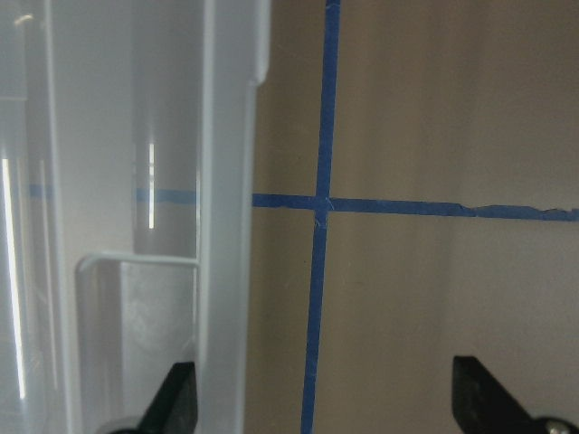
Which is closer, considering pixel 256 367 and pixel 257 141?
pixel 257 141

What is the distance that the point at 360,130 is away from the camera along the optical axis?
11.76 inches

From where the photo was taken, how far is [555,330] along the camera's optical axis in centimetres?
32.9

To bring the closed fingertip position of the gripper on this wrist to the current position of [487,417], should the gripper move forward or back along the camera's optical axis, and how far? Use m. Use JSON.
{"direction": "back", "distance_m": 0.039}

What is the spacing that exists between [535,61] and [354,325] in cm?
23.1

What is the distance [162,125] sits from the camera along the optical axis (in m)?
0.298

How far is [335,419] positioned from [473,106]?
0.881 ft

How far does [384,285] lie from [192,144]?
179 millimetres

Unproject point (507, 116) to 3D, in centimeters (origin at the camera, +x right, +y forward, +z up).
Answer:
(15.1, 29.7, 7.0)

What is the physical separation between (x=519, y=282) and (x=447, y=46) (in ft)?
0.606

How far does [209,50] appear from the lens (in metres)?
0.288

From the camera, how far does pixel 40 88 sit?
0.292 meters

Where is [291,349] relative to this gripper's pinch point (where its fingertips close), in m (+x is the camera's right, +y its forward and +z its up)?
(-0.013, 0.173, -0.048)

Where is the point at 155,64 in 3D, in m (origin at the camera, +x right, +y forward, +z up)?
(-0.097, 0.290, 0.104)

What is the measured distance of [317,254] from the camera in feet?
1.041

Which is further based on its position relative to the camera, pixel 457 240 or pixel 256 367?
pixel 256 367

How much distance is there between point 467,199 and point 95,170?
27.3 centimetres

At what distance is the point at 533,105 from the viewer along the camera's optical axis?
11.61 inches

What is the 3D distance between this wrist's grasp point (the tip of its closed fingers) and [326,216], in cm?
16.3

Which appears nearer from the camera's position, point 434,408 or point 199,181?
point 199,181

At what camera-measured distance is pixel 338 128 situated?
0.299 m

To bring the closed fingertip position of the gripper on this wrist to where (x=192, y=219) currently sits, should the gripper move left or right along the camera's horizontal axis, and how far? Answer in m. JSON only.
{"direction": "left", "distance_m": 0.087}

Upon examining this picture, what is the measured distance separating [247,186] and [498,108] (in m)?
0.188

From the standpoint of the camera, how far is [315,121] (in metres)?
0.298

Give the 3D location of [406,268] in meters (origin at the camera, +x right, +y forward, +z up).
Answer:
(0.085, 0.319, -0.041)
